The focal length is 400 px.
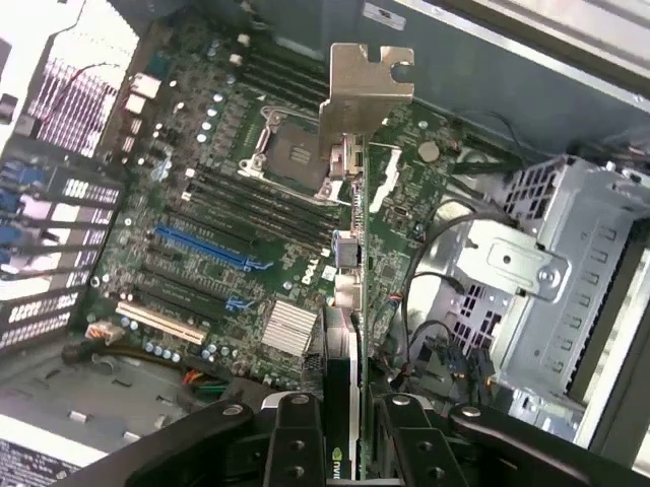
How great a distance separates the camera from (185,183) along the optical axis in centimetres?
38.3

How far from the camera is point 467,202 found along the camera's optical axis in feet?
1.33

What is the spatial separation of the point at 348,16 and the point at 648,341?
30.0cm

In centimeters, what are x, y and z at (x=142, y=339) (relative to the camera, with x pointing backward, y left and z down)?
(-38.6, 17.6, 8.9)

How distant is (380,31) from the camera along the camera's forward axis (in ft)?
0.98

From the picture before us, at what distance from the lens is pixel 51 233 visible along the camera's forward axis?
301mm

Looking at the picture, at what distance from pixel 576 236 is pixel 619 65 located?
4.98 inches

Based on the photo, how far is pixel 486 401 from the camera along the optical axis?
308 millimetres

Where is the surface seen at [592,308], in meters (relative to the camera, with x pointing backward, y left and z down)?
(-0.317, -0.215, 0.049)

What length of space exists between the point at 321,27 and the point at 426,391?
0.31 m

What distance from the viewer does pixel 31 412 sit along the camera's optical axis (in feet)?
0.83

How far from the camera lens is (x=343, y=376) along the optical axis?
0.13m

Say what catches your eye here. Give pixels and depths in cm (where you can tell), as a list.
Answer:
- motherboard (183, 152): 38.4 cm
- gpu (347, 260)

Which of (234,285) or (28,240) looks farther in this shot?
(234,285)

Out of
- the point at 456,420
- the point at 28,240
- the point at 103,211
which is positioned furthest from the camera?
the point at 103,211

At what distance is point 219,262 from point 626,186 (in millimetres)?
334

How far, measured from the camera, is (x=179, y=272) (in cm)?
38.6

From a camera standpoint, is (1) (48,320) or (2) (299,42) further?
(2) (299,42)
